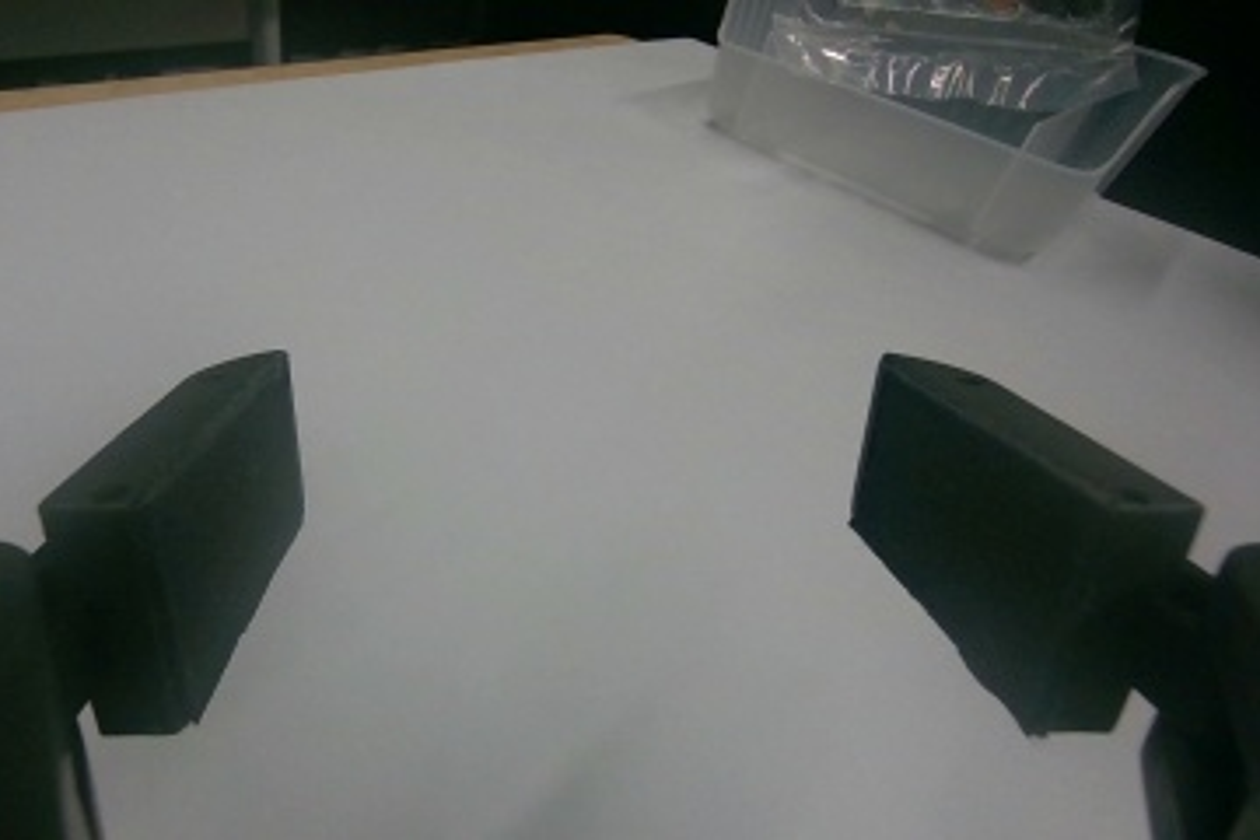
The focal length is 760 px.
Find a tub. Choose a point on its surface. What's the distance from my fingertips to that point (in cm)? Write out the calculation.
Where the fingertips would meet: at (565, 387), depth ≈ 10.8 cm
Tub: at (929, 159), depth ≈ 40.9 cm
Forward = object depth - fingertip depth = 40.9 - 10.8 = 30.1 cm
Right of the fingertips ≈ 21.0 cm
Down from the fingertips ≈ -13.7 cm
Distance = sqrt(forward^2 + right^2 + down^2) = sqrt(30.1^2 + 21.0^2 + (-13.7)^2) = 39.2 cm
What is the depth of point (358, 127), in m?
0.39
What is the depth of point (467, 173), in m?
0.37
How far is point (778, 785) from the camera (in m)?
0.16
